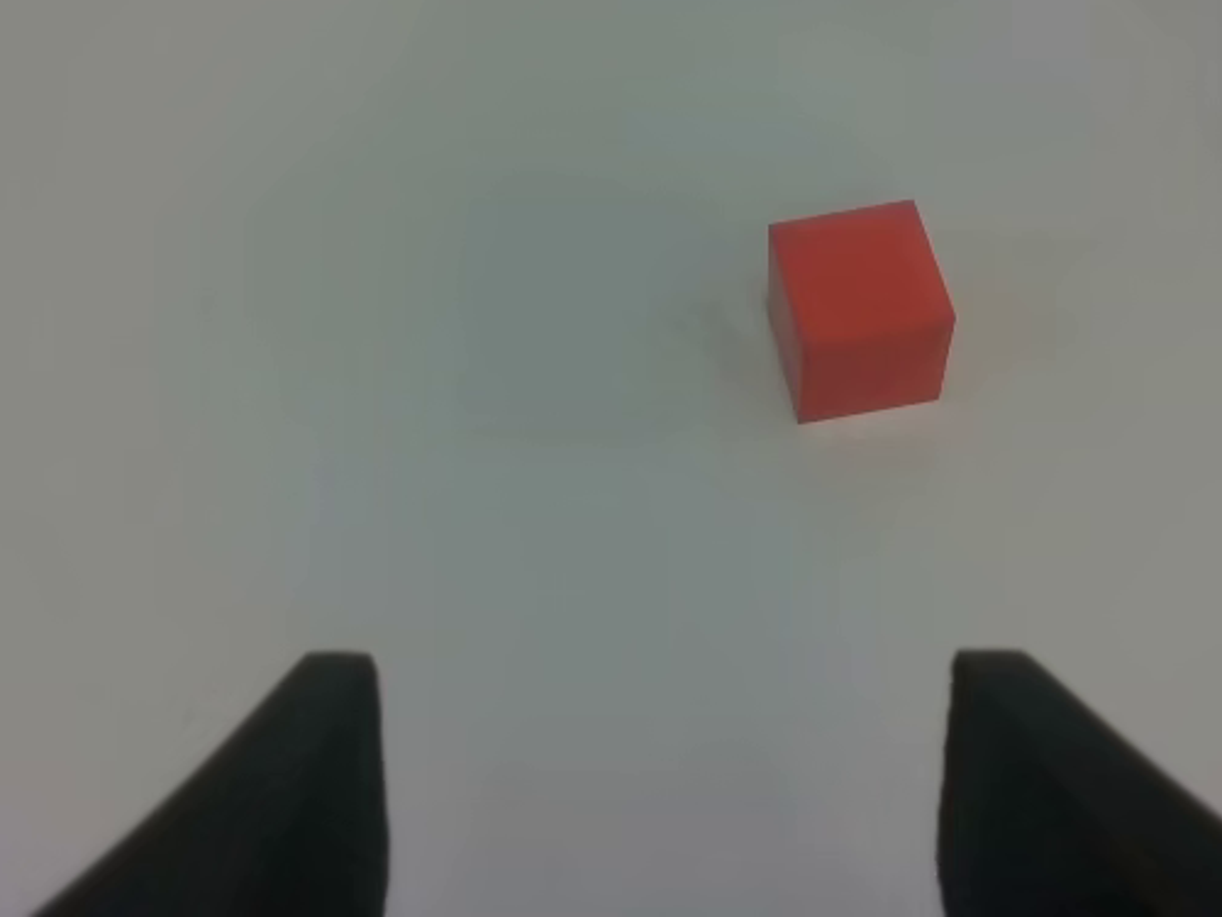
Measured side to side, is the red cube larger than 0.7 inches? yep
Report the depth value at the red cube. around 14.3 inches
